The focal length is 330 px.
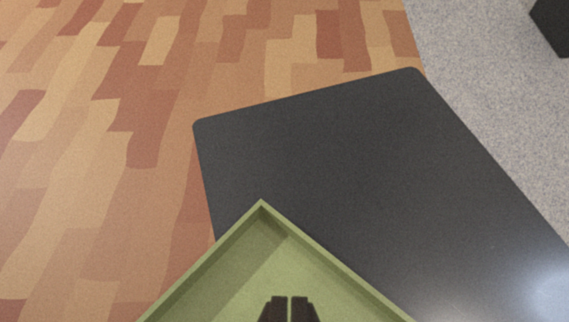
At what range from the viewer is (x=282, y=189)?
27.6 centimetres

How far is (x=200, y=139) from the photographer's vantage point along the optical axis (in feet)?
1.017

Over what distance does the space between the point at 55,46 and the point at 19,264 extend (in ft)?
0.907

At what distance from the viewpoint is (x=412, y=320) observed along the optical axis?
0.198 m

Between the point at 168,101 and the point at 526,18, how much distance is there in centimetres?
208.0

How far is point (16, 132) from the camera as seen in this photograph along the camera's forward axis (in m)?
0.325

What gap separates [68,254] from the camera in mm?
252

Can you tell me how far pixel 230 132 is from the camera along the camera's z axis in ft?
1.029

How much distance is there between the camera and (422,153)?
0.955ft

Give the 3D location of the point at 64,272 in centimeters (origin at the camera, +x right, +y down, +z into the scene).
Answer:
(-16.1, 8.2, 24.4)

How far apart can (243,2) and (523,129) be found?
4.328 feet

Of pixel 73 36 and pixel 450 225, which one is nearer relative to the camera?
pixel 450 225

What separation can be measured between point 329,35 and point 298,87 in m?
0.100

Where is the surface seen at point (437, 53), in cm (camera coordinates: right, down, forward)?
(74.2, -52.3, 157.1)

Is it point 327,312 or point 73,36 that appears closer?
point 327,312

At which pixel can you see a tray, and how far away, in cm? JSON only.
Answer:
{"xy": [248, 280], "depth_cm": 23.1}

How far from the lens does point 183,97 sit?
1.131 ft
